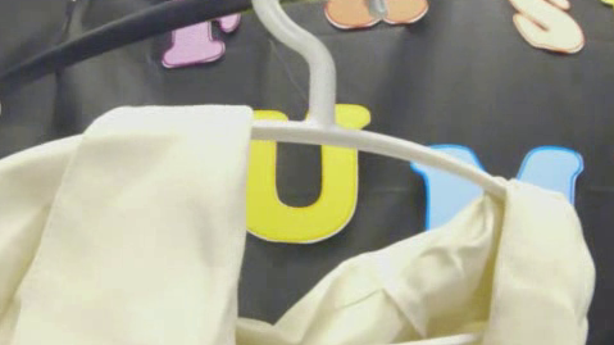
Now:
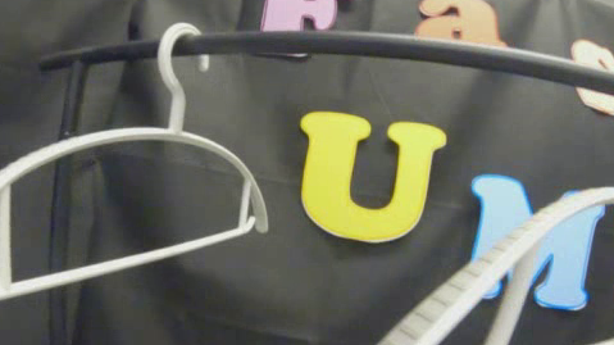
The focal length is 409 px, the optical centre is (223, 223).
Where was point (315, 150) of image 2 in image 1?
hidden
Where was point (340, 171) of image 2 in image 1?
[264, 172]
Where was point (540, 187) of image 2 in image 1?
[496, 151]
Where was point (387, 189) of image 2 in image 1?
[315, 182]
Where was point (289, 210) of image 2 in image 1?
hidden
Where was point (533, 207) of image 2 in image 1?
[490, 174]
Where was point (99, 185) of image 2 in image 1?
hidden
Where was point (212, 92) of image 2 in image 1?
hidden
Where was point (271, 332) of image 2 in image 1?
out of view
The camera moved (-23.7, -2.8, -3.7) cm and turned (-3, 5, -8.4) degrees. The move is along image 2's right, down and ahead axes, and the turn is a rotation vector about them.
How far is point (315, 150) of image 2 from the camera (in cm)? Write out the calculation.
Match in image 1: hidden, so can't triangulate
Depth ≈ 91.2 cm
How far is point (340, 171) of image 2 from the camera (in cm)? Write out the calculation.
Match in image 1: (264, 172)
Lens distortion: too large to triangulate
Depth ≈ 89.2 cm
